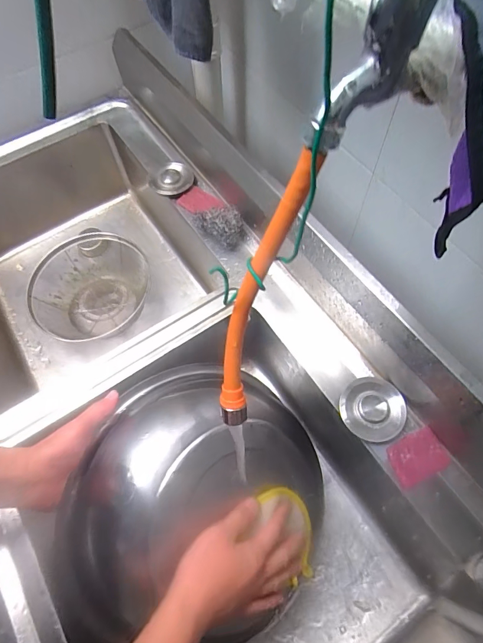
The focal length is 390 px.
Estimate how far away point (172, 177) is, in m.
0.71
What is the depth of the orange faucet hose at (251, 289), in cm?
28.5
